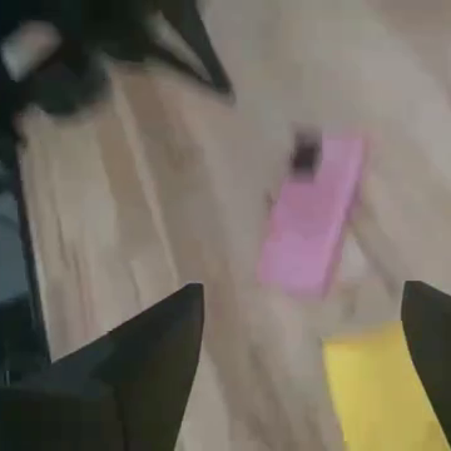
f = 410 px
Q: wondering how long the pink case near [316, 198] is
[mm]
A: 148 millimetres
Q: Which sits further from the lens, the pink case near [316, 198] or the yellow fabric near [382, 407]?
A: the pink case
